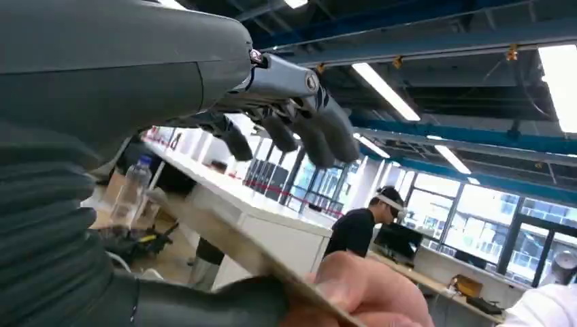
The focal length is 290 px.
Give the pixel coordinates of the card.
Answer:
[232,245]

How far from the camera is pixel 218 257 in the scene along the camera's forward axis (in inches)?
22.62
